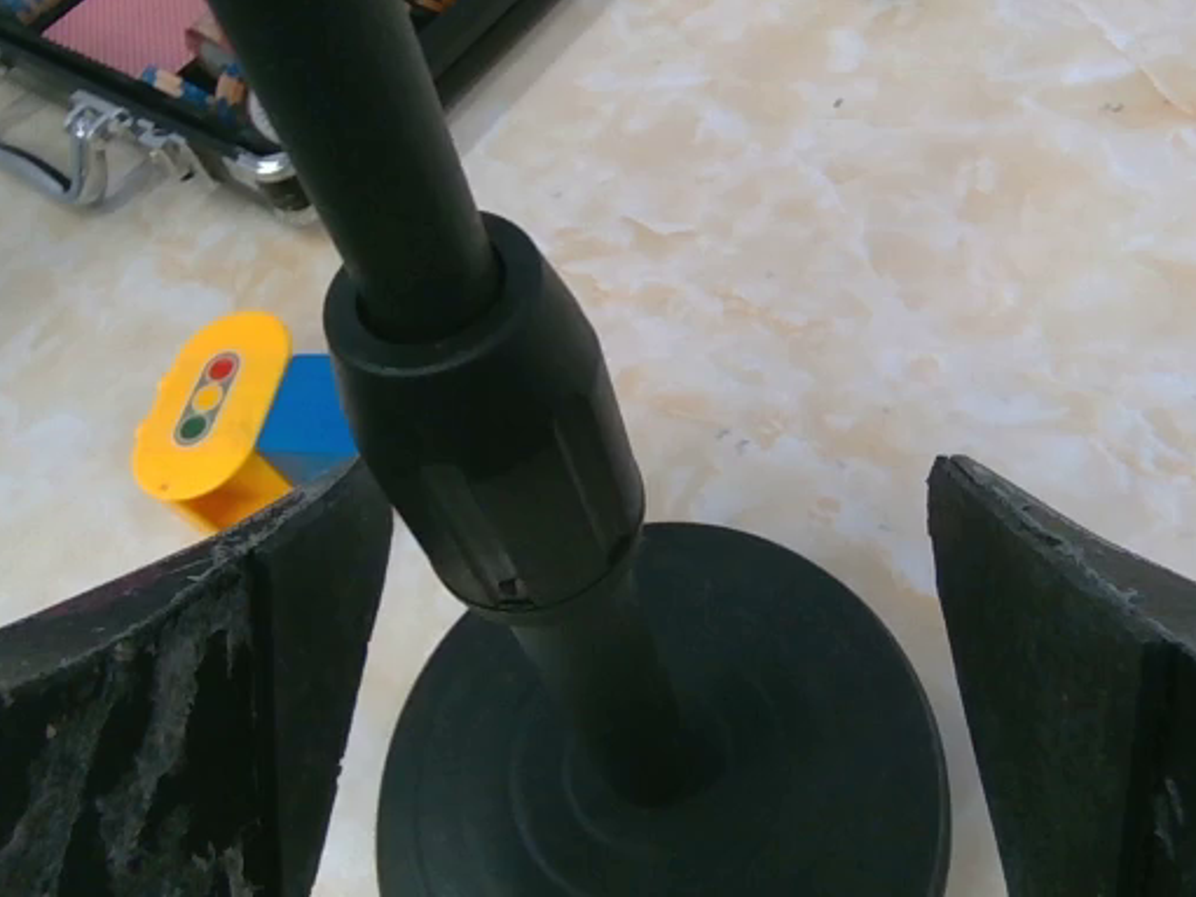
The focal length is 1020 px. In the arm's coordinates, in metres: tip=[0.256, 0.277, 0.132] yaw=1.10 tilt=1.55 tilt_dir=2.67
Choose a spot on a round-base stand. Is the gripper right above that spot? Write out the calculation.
Round-base stand: pixel (665, 745)
Where the gripper would land: (725, 673)
Error right in the image ≈ -0.008 m
Error up in the image ≈ -0.022 m
Image right, in the arm's axes = (cos(yaw), sin(yaw)) = (cos(1.10), sin(1.10)) = (0.454, 0.891)
Image up, in the arm's axes = (-sin(yaw), cos(yaw)) = (-0.891, 0.454)
Move = error right × image right + error up × image up = -0.008 × (0.454, 0.891) + (-0.022) × (-0.891, 0.454) = (0.016, -0.017) m
New position = tip + move = (0.256, 0.277) + (0.016, -0.017) = (0.272, 0.260) m
Length of the move = √(0.016² + (-0.017)²) = 0.023 m
Lined up (within 0.02 m)? 0.023 ≥ 0.02, so no
